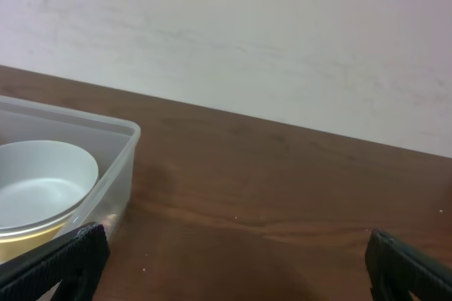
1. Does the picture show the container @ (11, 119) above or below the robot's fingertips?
above
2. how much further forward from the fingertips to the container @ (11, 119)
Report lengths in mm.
200 millimetres
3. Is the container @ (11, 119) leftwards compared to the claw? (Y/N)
Y
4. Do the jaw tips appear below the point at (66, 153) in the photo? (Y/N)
Y
